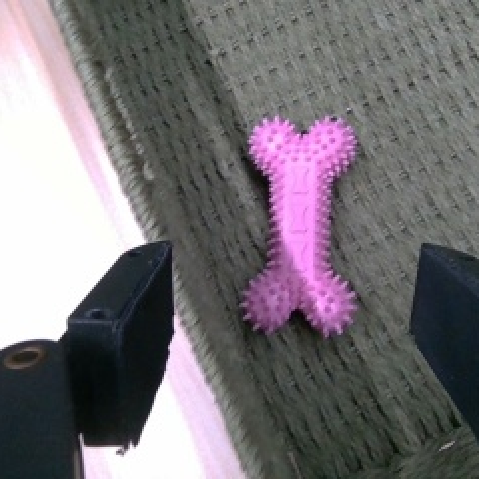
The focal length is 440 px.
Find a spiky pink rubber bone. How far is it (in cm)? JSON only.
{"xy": [302, 160], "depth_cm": 23.0}
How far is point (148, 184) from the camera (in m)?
0.146
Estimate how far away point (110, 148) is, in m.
0.144
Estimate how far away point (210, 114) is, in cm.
26.9
